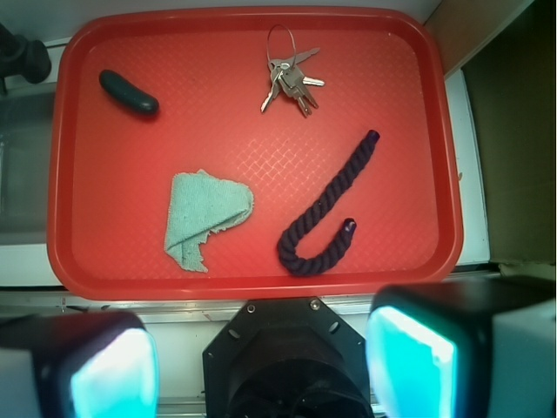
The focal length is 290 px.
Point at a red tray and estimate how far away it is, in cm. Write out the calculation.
Pixel: (436, 131)
Endpoints: (51, 156), (453, 149)
Apparent size = sqrt((453 - 51)^2 + (156 - 149)^2) = 402 px
Actual size: about 40.3 cm
Depth = focal length * actual size / apparent size = 290 * 40.3 / 402 = 29.1 cm
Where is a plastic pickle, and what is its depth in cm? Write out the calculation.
Pixel: (127, 92)
Endpoints: (121, 104), (133, 85)
Apparent size = sqrt((133 - 121)^2 + (104 - 85)^2) = 22 px
Actual size: about 2.1 cm
Depth = focal length * actual size / apparent size = 290 * 2.1 / 22 = 27.7 cm
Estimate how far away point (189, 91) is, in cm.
29.3
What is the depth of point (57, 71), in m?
0.296
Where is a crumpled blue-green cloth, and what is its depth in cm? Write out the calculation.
Pixel: (204, 218)
Endpoints: (168, 217), (236, 226)
Apparent size = sqrt((236 - 168)^2 + (226 - 217)^2) = 69 px
Actual size: about 6.6 cm
Depth = focal length * actual size / apparent size = 290 * 6.6 / 69 = 27.7 cm
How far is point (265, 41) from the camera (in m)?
0.300
